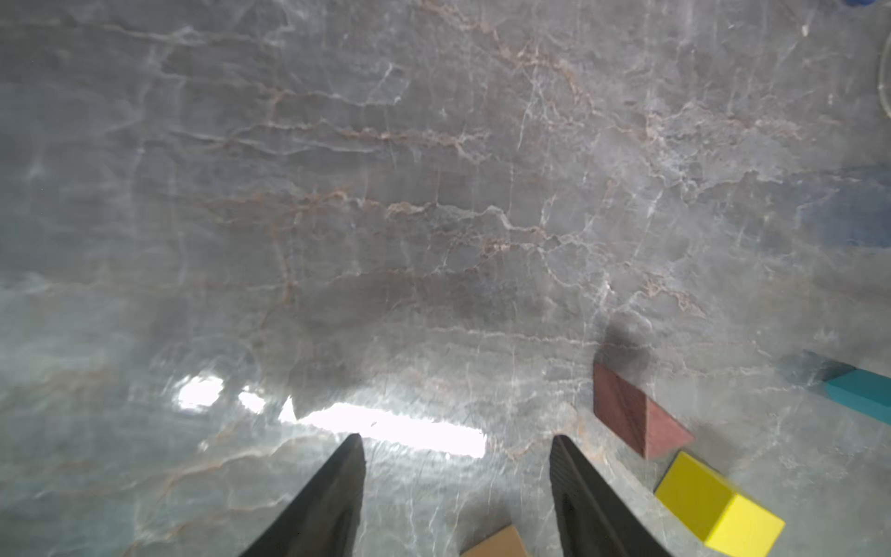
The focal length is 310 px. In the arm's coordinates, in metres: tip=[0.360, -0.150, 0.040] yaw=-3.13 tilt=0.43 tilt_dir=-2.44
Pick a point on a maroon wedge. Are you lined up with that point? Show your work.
Maroon wedge: at (631, 414)
Going straight down, the gripper lands at: (427, 396)
Gap right in the image ≈ 0.083 m
Gap up in the image ≈ -0.012 m
Image right, in the arm's axes = (cos(yaw), sin(yaw)) = (cos(-3.13), sin(-3.13)) = (-1.000, -0.012)
Image up, in the arm's axes = (-sin(yaw), cos(yaw)) = (0.012, -1.000)
Move = gap right × image right + gap up × image up = 0.083 × (-1.000, -0.012) + (-0.012) × (0.012, -1.000) = (-0.083, 0.011) m
New position = tip + move = (0.360, -0.150) + (-0.083, 0.011) = (0.277, -0.139) m
Distance to move = √((-0.083)² + 0.011²) = 0.084 m
Lined up (within 0.02 m)? 0.084 ≥ 0.02, so no
